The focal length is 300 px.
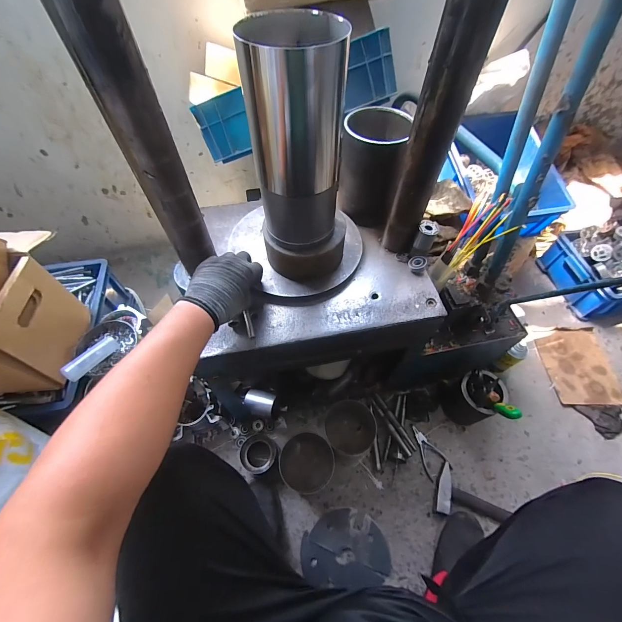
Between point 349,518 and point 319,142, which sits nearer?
point 319,142

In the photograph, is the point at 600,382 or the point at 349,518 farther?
the point at 600,382

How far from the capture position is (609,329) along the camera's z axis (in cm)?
101.3

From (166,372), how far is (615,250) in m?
1.285

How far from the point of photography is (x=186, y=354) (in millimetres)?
359

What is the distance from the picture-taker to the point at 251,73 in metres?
0.313

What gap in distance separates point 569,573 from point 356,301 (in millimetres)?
443

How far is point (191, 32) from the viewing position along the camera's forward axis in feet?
2.317

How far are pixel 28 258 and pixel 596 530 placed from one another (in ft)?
3.133

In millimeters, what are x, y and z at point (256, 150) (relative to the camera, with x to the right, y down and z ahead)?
(-70, -208, 385)

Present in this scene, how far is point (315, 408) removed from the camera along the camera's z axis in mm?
872

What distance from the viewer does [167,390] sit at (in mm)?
329

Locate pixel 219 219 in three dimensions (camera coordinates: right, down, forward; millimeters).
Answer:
(-202, -205, 665)

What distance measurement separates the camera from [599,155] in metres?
1.151

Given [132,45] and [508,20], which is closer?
[132,45]

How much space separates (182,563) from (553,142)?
0.722 m

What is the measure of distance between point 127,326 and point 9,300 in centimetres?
20.8

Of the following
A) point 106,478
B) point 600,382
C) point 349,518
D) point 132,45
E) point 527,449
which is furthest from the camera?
point 600,382

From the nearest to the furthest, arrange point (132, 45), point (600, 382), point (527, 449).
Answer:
1. point (132, 45)
2. point (527, 449)
3. point (600, 382)

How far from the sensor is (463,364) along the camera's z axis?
0.915 metres

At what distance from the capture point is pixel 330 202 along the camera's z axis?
471 millimetres

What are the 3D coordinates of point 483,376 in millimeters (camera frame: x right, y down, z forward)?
(405, 153, 701)

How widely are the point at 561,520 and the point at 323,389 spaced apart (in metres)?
0.551
